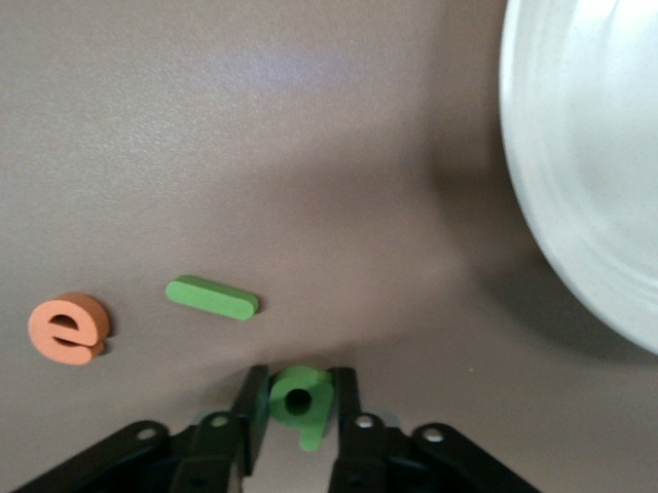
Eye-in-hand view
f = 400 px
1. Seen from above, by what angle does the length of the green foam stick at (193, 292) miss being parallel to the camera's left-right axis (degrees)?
17
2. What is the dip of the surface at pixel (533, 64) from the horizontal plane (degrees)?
39
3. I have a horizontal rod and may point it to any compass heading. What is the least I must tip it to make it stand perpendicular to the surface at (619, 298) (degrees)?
37
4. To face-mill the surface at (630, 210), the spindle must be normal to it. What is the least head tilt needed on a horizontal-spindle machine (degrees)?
89
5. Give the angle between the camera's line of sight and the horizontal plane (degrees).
76
